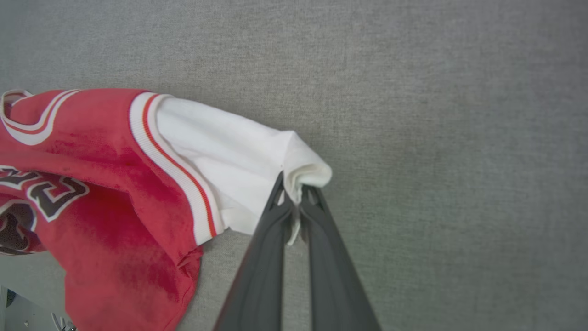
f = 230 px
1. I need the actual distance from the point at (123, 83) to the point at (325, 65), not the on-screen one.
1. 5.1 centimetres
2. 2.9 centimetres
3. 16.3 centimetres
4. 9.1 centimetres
3. 16.3 centimetres
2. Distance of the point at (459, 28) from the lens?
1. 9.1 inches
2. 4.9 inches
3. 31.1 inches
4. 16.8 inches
2. 4.9 inches
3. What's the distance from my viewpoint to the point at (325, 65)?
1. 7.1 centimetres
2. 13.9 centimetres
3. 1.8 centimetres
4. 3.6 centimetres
2. 13.9 centimetres
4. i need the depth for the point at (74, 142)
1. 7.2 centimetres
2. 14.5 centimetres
2. 14.5 centimetres
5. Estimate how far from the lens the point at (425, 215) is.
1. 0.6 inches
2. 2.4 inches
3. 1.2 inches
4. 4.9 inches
4. 4.9 inches
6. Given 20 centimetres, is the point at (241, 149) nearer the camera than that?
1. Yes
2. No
1. Yes
